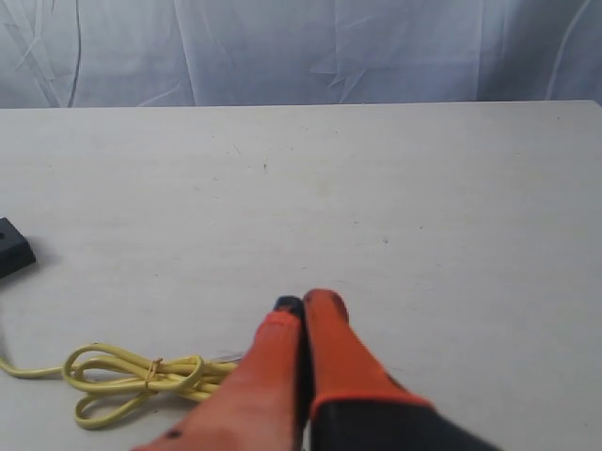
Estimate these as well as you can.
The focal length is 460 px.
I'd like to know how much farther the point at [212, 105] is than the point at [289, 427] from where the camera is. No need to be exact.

Around 29 in

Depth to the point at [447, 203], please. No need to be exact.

Around 18 in

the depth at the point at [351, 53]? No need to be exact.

Around 29 in

